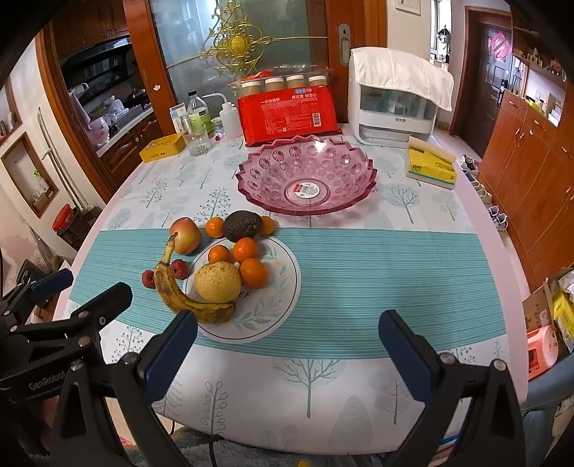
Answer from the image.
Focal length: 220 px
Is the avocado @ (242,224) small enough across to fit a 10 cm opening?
yes
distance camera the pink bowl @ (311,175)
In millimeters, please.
490 mm
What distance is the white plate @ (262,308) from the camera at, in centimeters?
32.1 cm
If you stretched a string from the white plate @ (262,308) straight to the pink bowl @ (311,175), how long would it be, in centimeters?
32.3 cm
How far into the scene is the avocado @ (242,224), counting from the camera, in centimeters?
34.8 cm
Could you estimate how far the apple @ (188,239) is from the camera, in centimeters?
35.8 cm
